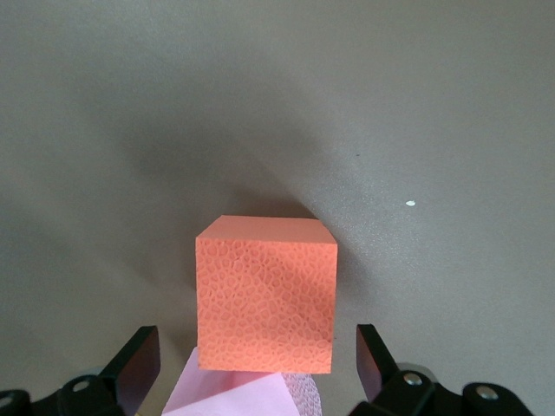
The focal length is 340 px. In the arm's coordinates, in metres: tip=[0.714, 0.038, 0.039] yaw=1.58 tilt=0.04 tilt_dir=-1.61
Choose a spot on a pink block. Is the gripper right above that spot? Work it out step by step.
Pink block: pixel (228, 397)
Spot straight below the gripper: (257, 331)
Offset right in the picture ≈ -0.012 m
Offset up in the picture ≈ -0.023 m
Picture right, in the arm's axes = (cos(yaw), sin(yaw)) = (cos(1.58), sin(1.58)) = (-0.009, 1.000)
Picture up, in the arm's axes = (-sin(yaw), cos(yaw)) = (-1.000, -0.009)
Move = offset right × picture right + offset up × picture up = -0.012 × (-0.009, 1.000) + (-0.023) × (-1.000, -0.009) = (0.023, -0.012) m
Goal = tip + move = (0.714, 0.038) + (0.023, -0.012) = (0.737, 0.026) m
Distance to move = √(0.023² + (-0.012)²) = 0.026 m
Lined up (within 0.02 m)? 0.026 ≥ 0.02, so no
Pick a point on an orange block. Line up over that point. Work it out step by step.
Orange block: pixel (267, 293)
Spot straight below the gripper: (257, 331)
Offset right in the picture ≈ 0.006 m
Offset up in the picture ≈ 0.028 m
Picture right, in the arm's axes = (cos(yaw), sin(yaw)) = (cos(1.58), sin(1.58)) = (-0.009, 1.000)
Picture up, in the arm's axes = (-sin(yaw), cos(yaw)) = (-1.000, -0.009)
Move = offset right × picture right + offset up × picture up = 0.006 × (-0.009, 1.000) + 0.028 × (-1.000, -0.009) = (-0.028, 0.006) m
Goal = tip + move = (0.714, 0.038) + (-0.028, 0.006) = (0.686, 0.044) m
Distance to move = √((-0.028)² + 0.006²) = 0.029 m
Lined up to begin with (within 0.02 m)? 0.029 ≥ 0.02, so no
